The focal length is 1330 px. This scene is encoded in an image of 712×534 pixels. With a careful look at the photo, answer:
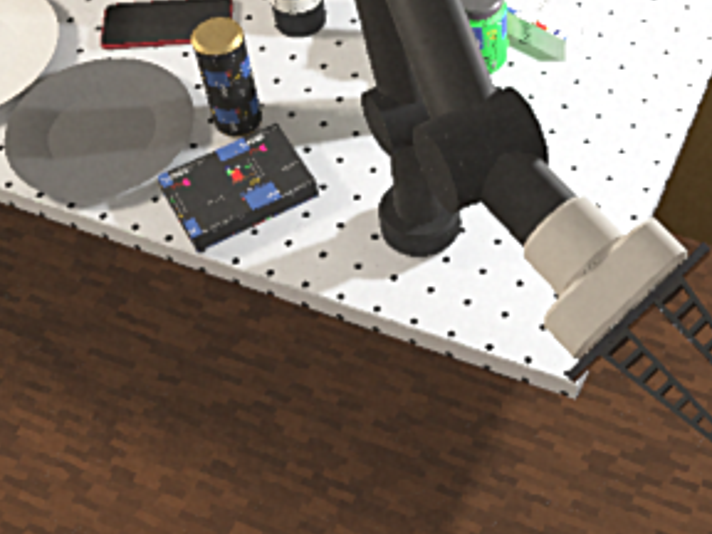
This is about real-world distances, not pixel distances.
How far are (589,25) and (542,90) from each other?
0.096 metres

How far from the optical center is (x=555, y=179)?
2.746ft

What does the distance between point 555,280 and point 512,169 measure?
75 millimetres

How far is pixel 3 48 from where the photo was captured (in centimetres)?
155.3

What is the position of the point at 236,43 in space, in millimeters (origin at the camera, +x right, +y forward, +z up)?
(-121, 1340, 225)

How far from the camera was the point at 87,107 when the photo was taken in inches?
58.46

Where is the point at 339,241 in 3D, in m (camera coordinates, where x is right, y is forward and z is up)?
(-0.016, 1.348, 0.026)

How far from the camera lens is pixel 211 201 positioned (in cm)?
136.0

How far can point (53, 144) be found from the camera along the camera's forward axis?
4.782 ft

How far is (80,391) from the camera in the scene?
223.2cm

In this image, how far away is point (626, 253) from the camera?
31.62 inches

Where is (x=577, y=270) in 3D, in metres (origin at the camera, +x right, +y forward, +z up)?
(0.136, 0.810, -0.003)

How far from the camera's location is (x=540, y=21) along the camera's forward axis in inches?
57.18

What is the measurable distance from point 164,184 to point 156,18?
0.269 meters

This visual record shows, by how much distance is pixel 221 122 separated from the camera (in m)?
1.424
